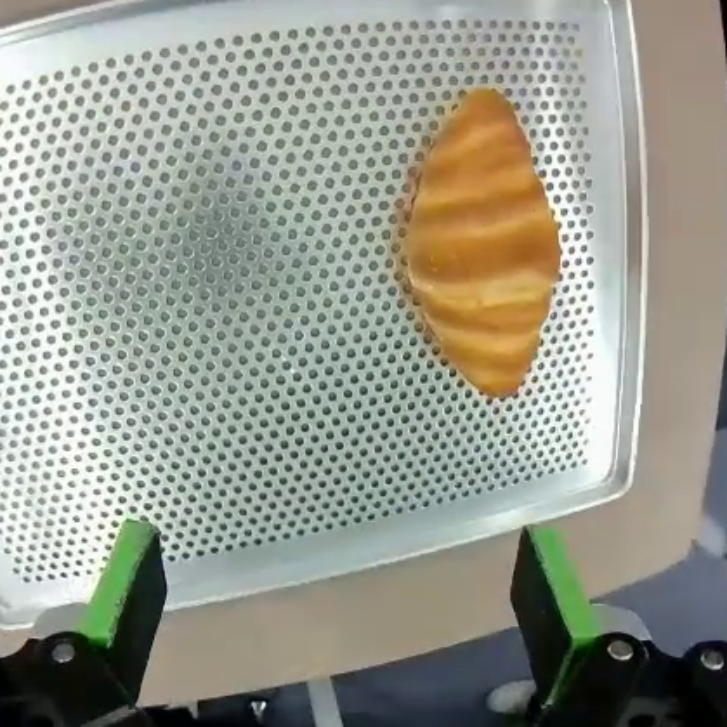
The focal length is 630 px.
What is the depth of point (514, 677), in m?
1.732
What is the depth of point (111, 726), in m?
0.076
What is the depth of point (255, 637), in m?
0.364
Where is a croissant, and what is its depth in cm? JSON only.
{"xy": [481, 242], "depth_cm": 26.0}
